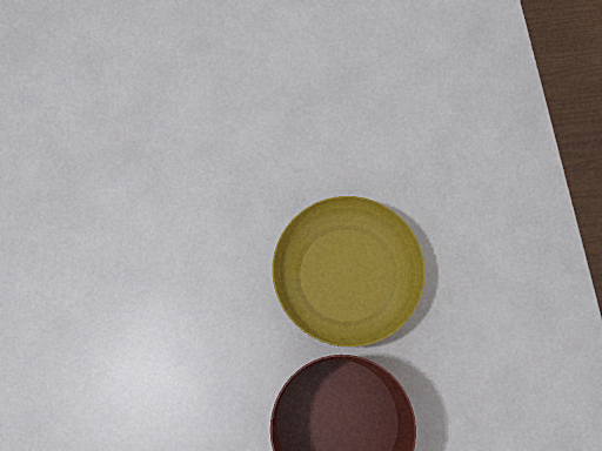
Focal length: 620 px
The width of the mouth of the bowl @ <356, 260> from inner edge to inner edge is 160 mm.
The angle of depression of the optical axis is 76 deg.
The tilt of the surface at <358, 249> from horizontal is 0 deg.
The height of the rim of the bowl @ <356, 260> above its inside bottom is 39 mm.
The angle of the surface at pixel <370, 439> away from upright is 90 deg.
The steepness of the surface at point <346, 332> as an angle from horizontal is 37 deg.
